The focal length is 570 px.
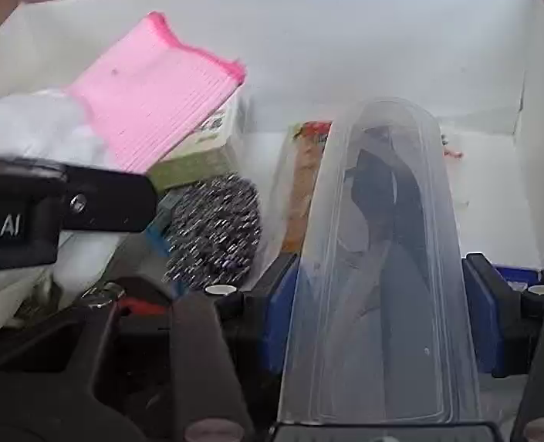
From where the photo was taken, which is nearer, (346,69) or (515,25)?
(515,25)

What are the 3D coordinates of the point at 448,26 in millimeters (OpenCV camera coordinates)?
(91, -101, 279)

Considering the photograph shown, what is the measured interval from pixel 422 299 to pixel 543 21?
193 millimetres

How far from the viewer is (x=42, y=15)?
310mm

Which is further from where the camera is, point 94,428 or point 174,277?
point 174,277

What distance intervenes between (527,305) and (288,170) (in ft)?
0.761

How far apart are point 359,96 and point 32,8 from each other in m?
0.204

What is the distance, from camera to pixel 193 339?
0.280ft

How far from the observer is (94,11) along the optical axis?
1.006 ft

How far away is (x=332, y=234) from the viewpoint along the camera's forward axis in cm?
13.5

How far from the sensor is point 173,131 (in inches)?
7.35

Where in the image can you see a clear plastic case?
(380, 245)

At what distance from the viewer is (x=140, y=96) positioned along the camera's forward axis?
0.643 feet

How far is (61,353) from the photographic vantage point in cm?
8.4

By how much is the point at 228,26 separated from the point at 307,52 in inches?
1.82

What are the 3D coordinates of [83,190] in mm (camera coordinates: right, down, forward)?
(-51, -7, 148)

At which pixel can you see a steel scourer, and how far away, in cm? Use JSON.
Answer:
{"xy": [214, 222], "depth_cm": 27.5}

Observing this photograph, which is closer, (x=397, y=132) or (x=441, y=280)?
(x=441, y=280)

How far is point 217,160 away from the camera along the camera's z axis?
0.958 ft
